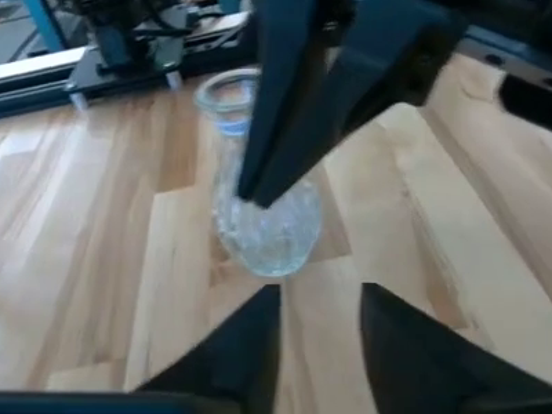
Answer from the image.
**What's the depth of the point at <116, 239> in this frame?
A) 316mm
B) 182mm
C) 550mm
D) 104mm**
A) 316mm

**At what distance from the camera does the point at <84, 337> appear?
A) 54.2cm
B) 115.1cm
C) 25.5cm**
C) 25.5cm

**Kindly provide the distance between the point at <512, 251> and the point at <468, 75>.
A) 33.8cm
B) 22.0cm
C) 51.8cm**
B) 22.0cm

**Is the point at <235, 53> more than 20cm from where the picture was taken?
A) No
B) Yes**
B) Yes

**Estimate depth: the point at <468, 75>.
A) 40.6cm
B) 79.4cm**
A) 40.6cm

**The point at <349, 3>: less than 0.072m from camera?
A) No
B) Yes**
A) No

